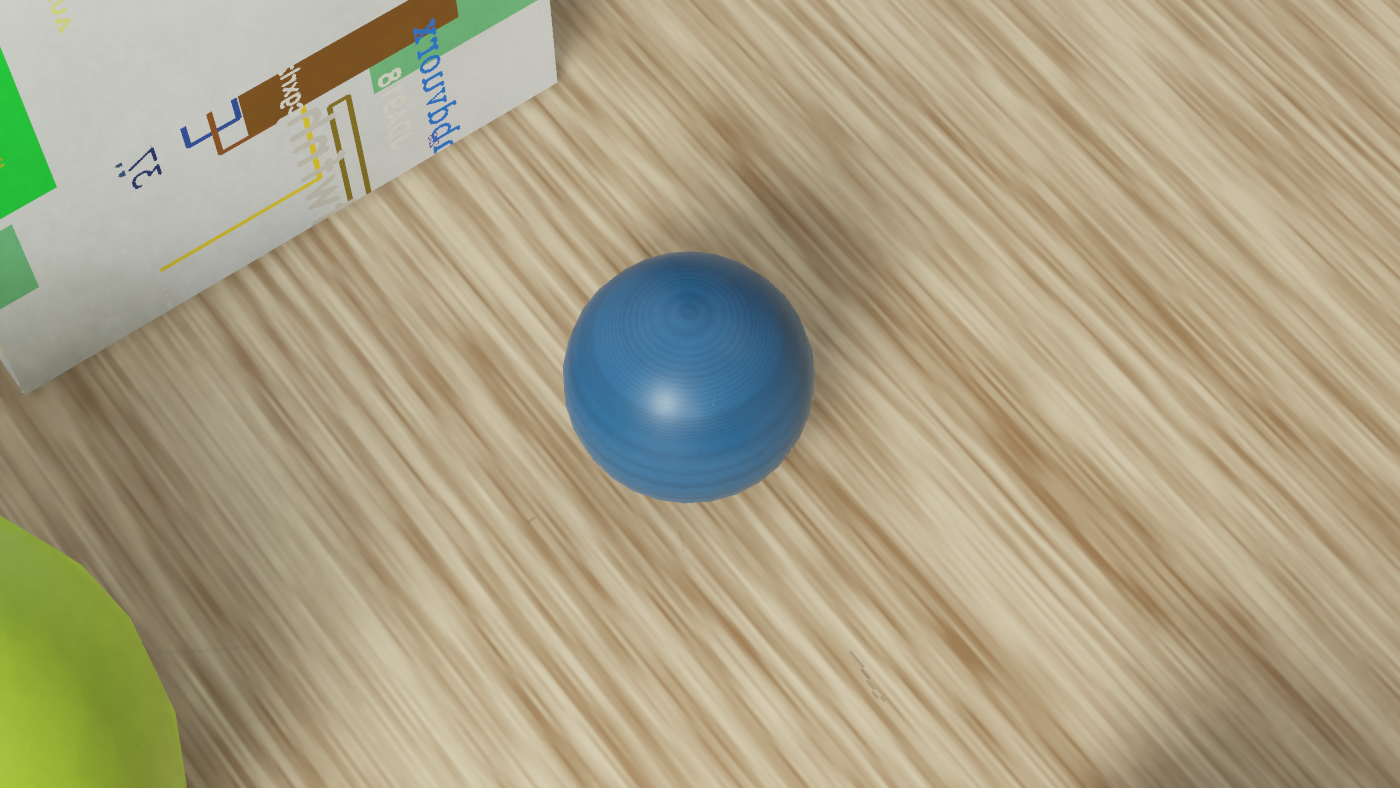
Q: Quick one: depth of the ball at pixel column 688, row 377 in mm? No need to be exact.
A: 330 millimeters.
Q: Is the separation between the surface at column 19, row 361 and the camera under 800 millimeters? (yes/no)
A: Yes.
Q: The surface at column 277, row 82 — depth in mm? No need to be exact.
A: 347 millimeters.
Q: Depth of the surface at column 573, row 525 from the viewer in mm? No need to be exact.
A: 355 millimeters.
Q: The ball at pixel column 688, row 377 is how far from the surface at column 19, row 361 in mm? No need to be exact.
A: 96 millimeters.
